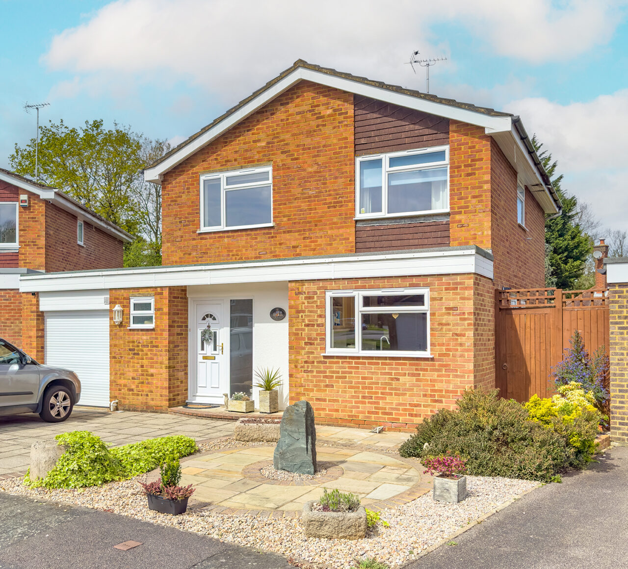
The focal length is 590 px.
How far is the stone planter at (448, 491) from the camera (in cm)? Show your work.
Edge pixels: (433, 489), (466, 489)
Actual size ≈ 34.3 cm
Apparent size = 466 - 433 = 33 px
Depth = focal length × actual size / apparent size = 590 × 34.3 / 33 = 613.2 cm
